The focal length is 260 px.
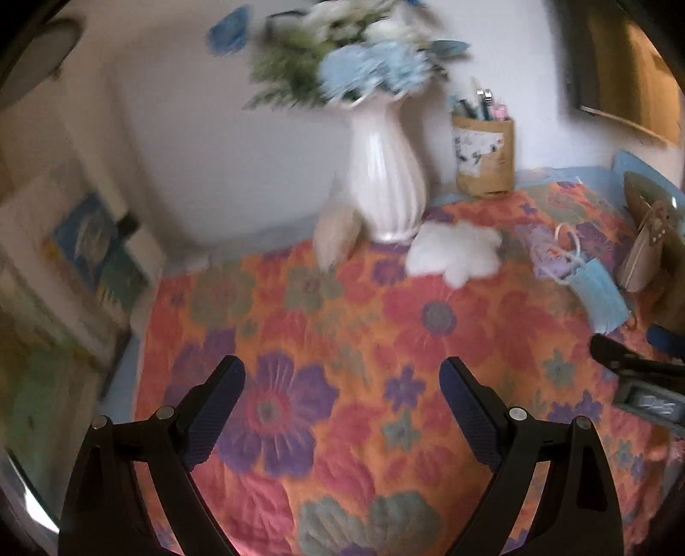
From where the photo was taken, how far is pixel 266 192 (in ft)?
1.190

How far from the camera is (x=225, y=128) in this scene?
28.6cm

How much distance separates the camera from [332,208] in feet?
0.892

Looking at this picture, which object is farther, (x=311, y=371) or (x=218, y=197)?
(x=218, y=197)

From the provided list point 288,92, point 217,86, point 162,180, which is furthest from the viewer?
point 162,180

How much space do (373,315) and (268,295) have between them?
0.397ft

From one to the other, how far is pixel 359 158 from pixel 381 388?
215mm

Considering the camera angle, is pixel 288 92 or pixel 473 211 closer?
pixel 288 92

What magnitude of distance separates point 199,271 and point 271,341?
172mm

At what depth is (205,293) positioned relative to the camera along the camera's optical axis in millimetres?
303

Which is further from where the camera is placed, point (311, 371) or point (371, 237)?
point (371, 237)

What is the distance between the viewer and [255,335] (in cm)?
24.7

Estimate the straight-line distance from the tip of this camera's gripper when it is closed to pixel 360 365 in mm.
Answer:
80

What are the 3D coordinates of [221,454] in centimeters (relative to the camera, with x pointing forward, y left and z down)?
(16.6, 9.5, 13.7)

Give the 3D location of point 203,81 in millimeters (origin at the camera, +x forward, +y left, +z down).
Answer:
(232, 178, -267)

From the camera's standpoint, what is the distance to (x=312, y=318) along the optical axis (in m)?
0.248

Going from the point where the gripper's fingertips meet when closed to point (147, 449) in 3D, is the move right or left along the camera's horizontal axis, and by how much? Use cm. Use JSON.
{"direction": "left", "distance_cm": 5.3}

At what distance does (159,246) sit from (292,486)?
0.378 metres

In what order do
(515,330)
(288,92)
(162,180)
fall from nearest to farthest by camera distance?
(515,330)
(288,92)
(162,180)

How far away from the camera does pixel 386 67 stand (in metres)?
0.164

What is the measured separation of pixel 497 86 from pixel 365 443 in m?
0.500

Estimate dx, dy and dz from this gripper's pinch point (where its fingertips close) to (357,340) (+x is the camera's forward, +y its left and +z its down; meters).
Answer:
(0.090, -0.016, 0.012)

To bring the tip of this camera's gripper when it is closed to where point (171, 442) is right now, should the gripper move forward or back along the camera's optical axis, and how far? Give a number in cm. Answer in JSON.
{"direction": "back", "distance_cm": 7.7}

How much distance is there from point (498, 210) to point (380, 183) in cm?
17.7

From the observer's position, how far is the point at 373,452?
152 mm

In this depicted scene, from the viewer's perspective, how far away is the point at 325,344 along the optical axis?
0.735 feet

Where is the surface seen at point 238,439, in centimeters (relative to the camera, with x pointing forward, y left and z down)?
(17.4, 8.1, 12.4)
